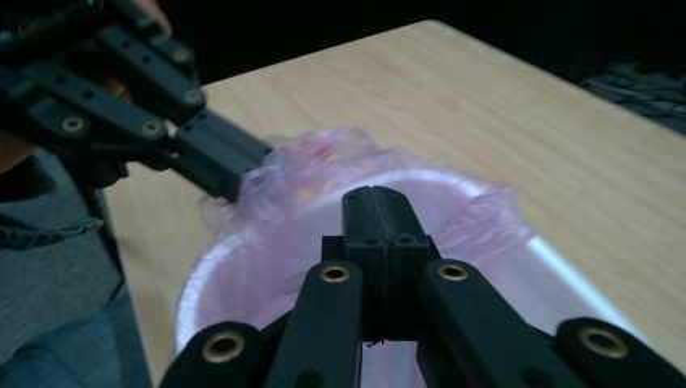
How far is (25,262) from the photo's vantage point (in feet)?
3.52

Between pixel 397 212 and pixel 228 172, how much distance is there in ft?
0.18

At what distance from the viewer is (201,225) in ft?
1.11

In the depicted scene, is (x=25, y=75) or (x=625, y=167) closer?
(x=25, y=75)

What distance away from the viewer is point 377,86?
50.4cm

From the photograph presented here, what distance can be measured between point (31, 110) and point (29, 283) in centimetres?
125.5

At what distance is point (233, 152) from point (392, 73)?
17.96 inches

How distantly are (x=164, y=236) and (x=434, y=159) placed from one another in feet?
0.95

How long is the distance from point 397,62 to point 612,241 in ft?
1.24

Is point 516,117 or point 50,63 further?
point 516,117

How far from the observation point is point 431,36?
0.62 meters

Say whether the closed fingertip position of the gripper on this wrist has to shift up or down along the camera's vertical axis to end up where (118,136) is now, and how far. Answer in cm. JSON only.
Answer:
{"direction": "up", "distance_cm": 2.6}

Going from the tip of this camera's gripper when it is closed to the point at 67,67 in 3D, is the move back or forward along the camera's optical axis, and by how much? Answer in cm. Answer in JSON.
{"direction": "forward", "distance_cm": 1.8}

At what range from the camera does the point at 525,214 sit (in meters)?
0.34

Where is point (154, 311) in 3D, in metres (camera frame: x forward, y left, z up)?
(0.279, 0.150, -0.094)

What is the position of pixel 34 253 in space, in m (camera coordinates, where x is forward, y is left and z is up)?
(1.098, 0.967, -0.187)

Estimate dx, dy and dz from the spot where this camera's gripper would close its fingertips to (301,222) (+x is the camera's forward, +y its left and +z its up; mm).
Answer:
(14, 23, -4)

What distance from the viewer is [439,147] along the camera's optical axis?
0.41 m

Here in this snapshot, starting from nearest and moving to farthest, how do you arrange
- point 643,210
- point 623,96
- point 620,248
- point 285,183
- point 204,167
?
point 285,183, point 204,167, point 620,248, point 643,210, point 623,96

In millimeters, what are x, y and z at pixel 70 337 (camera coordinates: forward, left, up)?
(346, 270, -142)

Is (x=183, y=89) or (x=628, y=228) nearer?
(x=183, y=89)

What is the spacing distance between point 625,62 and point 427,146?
2.15 metres

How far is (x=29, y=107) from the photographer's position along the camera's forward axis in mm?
115

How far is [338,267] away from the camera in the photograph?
0.07m

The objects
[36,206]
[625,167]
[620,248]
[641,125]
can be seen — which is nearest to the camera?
[620,248]

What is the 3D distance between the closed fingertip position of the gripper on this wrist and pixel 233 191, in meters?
0.04

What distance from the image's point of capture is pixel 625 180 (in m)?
0.37
